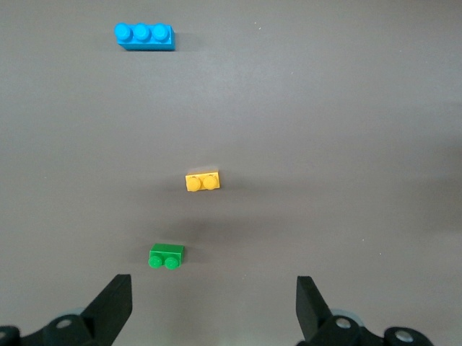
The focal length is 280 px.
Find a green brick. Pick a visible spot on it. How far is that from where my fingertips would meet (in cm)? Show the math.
Where the fingertips would meet: pixel (215, 281), depth ≈ 16.4 cm
Green brick: pixel (167, 256), depth ≈ 55.8 cm
Forward = object depth - fingertip depth = 55.8 - 16.4 = 39.4 cm
Right of the fingertips ≈ -12.2 cm
Down from the fingertips ≈ 9.8 cm
Distance = √(forward² + right² + down²) = √(39.4² + (-12.2)² + 9.8²) = 42.4 cm
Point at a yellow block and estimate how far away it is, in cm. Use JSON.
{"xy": [202, 182], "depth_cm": 53.2}
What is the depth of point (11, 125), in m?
0.54
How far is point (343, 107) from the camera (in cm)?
55.4
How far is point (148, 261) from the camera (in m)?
0.60
